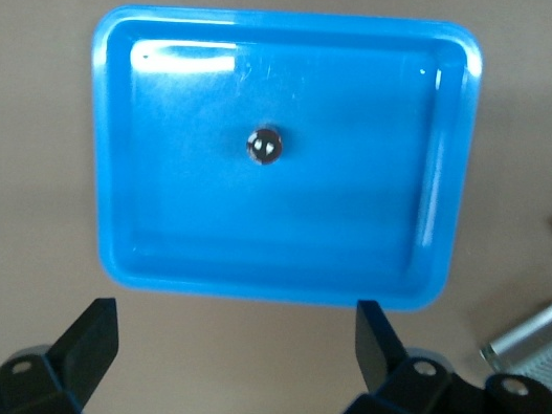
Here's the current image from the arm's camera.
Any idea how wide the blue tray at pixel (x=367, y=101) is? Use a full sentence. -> The span of the blue tray at pixel (x=367, y=101) from edge to edge is 33.5 cm.
